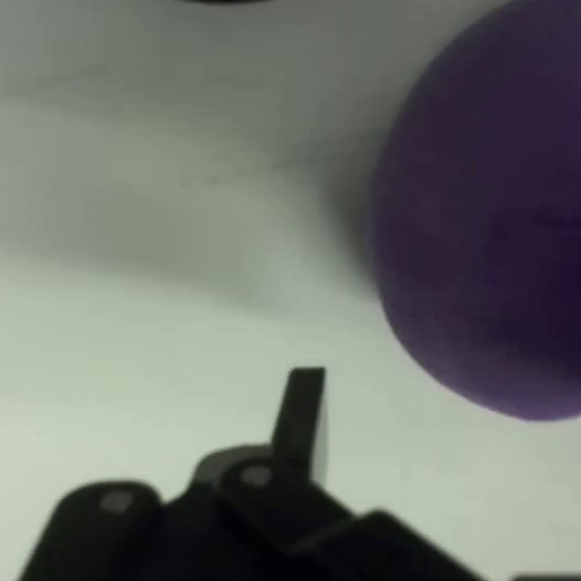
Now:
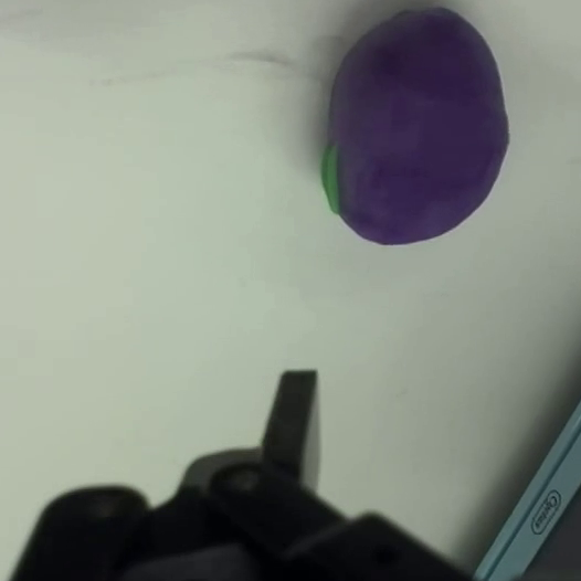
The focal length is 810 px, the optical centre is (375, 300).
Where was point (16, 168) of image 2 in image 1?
[69, 318]
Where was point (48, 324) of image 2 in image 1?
hidden
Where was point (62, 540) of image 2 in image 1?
on the gripper
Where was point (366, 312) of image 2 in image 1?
[577, 500]
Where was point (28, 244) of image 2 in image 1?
[85, 435]
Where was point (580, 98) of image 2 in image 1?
out of view
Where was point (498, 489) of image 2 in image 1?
out of view
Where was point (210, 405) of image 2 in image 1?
out of view
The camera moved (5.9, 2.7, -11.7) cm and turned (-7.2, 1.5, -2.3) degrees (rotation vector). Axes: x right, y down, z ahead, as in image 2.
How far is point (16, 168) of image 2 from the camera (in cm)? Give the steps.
In image 1: (69, 318)
Lens distortion: small
Without the rotation = (69, 318) rotated by (7.2, -1.5, 2.3) degrees = (44, 203)
Parallax in y = 203 - 168 = 35 px
Pixels from centre = 203 - 300 = -97 px
Depth = (focal length * move down - pixels from centre * move ahead) / parallax = (810 * 2.7 - (-97) * (-11.7)) / 35 = (2187 - 1134.9) / 35 = 1052.1 / 35 = 30.1 cm
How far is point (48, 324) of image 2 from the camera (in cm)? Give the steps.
In image 1: hidden, so can't triangulate
Estimated depth ~ 33.3 cm
